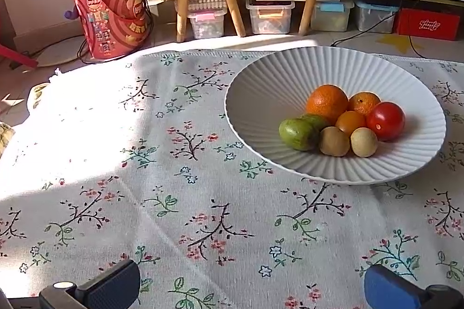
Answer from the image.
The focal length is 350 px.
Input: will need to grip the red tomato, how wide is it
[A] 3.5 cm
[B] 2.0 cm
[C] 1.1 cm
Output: [A] 3.5 cm
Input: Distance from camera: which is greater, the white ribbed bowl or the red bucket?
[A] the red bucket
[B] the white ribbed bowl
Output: [A] the red bucket
